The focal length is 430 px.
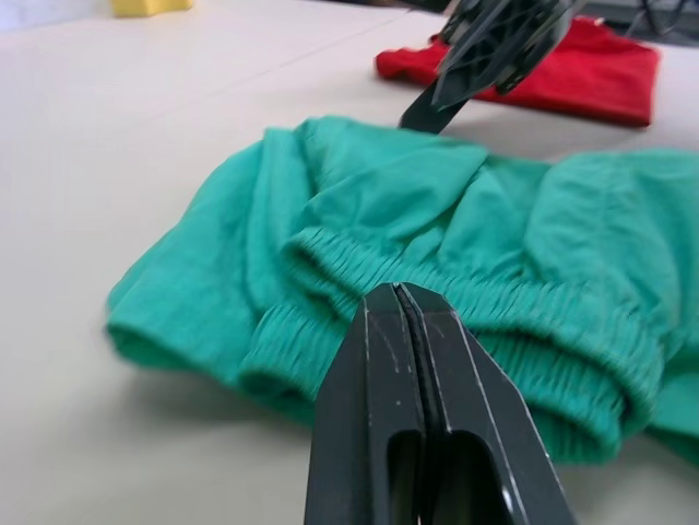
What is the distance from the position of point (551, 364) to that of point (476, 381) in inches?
2.02

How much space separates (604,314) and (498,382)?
6.3 cm

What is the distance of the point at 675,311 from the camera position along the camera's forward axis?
0.119 meters

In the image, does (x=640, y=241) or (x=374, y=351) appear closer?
(x=374, y=351)

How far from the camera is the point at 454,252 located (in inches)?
5.45

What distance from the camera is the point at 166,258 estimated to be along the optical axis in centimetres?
12.9

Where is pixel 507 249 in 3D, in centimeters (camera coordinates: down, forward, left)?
(-0.4, 14.1, -5.2)

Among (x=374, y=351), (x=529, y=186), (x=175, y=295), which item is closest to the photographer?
(x=374, y=351)

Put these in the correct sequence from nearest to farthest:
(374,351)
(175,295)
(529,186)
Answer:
(374,351) → (175,295) → (529,186)

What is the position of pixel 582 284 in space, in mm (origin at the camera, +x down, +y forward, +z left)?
(7, 119, -65)

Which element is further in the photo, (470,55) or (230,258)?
(470,55)

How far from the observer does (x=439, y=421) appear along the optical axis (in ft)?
0.190

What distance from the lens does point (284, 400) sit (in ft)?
0.391

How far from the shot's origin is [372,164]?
16.4cm

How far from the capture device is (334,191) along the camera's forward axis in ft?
0.500

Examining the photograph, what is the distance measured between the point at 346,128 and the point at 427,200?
5.4cm

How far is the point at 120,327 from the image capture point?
119 mm

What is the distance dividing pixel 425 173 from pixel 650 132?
278mm

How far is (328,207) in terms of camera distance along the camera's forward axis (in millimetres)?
150

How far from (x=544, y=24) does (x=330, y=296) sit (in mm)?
184

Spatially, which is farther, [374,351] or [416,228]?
[416,228]

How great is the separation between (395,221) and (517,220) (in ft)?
0.139

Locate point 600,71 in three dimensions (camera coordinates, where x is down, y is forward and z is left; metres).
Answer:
(-0.183, 0.409, -0.243)
